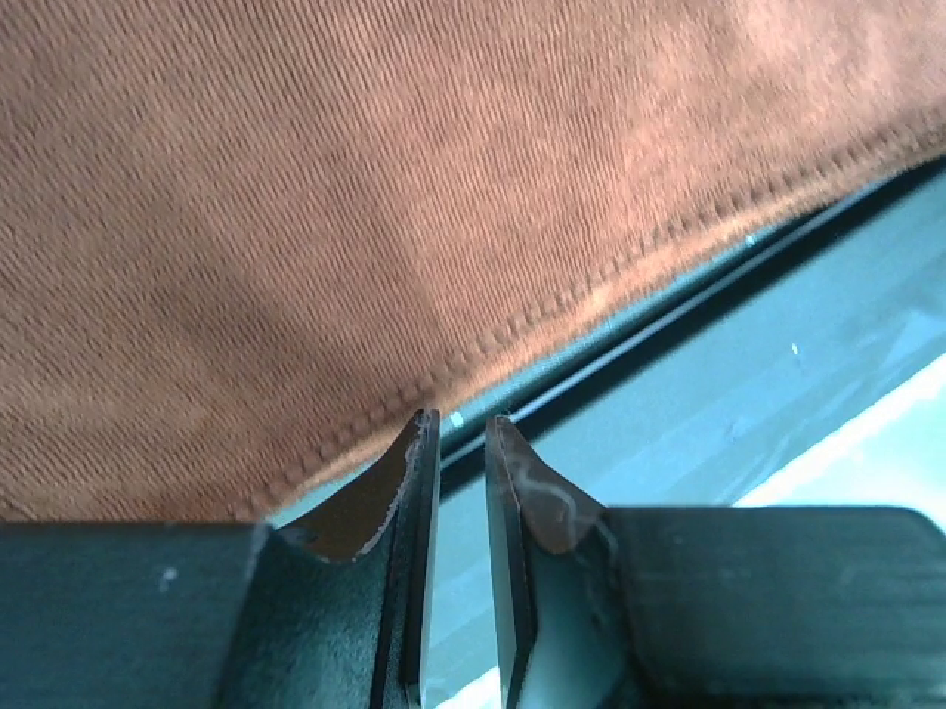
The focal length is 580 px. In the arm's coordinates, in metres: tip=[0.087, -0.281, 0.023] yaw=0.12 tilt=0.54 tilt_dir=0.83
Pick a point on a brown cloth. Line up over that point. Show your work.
Brown cloth: pixel (297, 222)
Going straight down, the gripper lands at: (450, 413)
Gap right in the picture ≈ -0.032 m
Gap up in the picture ≈ 0.056 m
Picture right, in the arm's axes = (cos(yaw), sin(yaw)) = (cos(0.12), sin(0.12)) = (0.993, 0.120)
Picture up, in the arm's axes = (-sin(yaw), cos(yaw)) = (-0.120, 0.993)
Move = gap right × picture right + gap up × picture up = -0.032 × (0.993, 0.120) + 0.056 × (-0.120, 0.993) = (-0.038, 0.052) m
New position = tip + move = (0.087, -0.281) + (-0.038, 0.052) = (0.049, -0.229) m
Length of the move = √((-0.038)² + 0.052²) = 0.064 m
Lined up before the move (within 0.02 m)? 0.064 ≥ 0.02, so no
